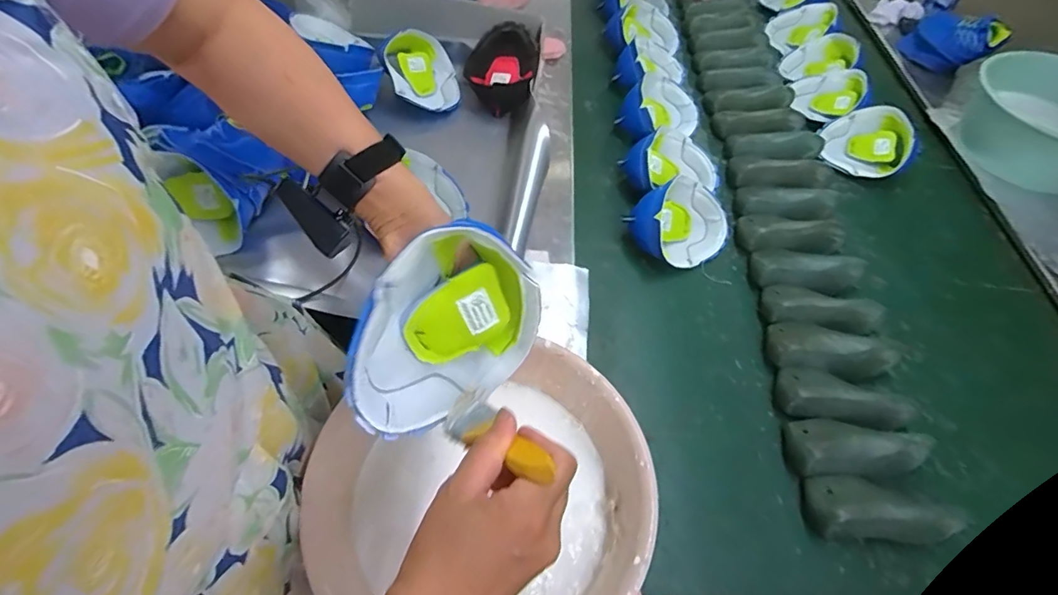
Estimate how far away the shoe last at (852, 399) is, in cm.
66.9
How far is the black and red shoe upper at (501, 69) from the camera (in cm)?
93.3
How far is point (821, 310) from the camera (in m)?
0.724
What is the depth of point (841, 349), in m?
0.692
